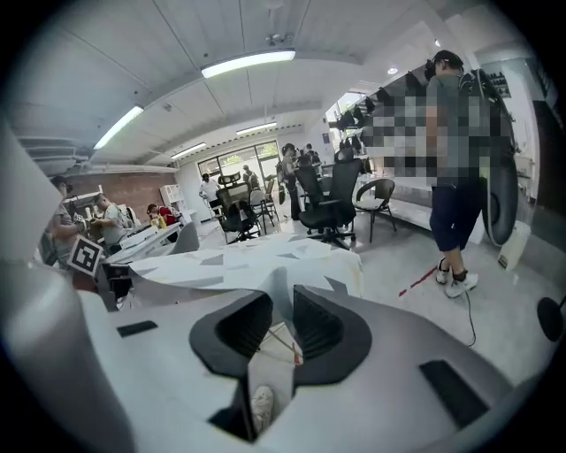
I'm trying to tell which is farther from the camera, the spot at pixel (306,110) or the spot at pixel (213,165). the spot at pixel (213,165)
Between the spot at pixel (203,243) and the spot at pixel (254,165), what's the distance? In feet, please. around 10.4ft
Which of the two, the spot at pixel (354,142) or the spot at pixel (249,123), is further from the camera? the spot at pixel (249,123)
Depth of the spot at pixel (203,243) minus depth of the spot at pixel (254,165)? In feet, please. around -5.6ft
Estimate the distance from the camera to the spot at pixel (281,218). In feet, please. around 10.5ft
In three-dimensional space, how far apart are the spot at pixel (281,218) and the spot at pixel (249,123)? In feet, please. around 9.6ft
